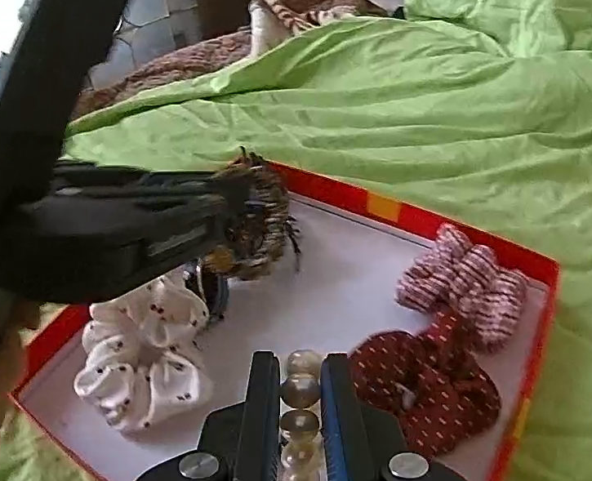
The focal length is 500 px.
Which has more distance from the camera: point x=42, y=397 or point x=98, y=131?
Answer: Point x=98, y=131
Which has more distance from the camera: point x=433, y=60 or point x=393, y=311?
Answer: Point x=433, y=60
Which has more distance from the camera: point x=491, y=188 or point x=147, y=394?
Answer: Point x=491, y=188
If I'm looking through this camera, how far away is point x=290, y=335? Roughly is fine.
Answer: Roughly 12 inches
